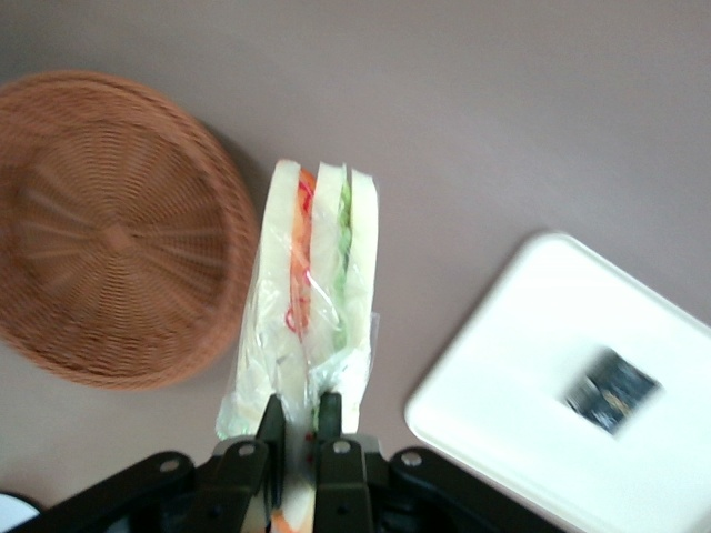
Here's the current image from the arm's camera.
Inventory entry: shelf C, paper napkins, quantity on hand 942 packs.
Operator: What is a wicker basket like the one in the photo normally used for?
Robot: Holding or serving things, such as bread or fruit
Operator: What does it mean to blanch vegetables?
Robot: Boil them briefly, then cool them in ice water
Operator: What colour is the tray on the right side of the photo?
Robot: The tray is white.
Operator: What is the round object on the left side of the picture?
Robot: It is a round woven basket.
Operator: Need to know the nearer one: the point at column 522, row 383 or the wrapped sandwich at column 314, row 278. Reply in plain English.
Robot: The wrapped sandwich is closer.
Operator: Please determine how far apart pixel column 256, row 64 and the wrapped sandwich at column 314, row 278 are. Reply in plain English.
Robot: Close to 31.1 cm.
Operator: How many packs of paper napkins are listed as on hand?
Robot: 942 packs
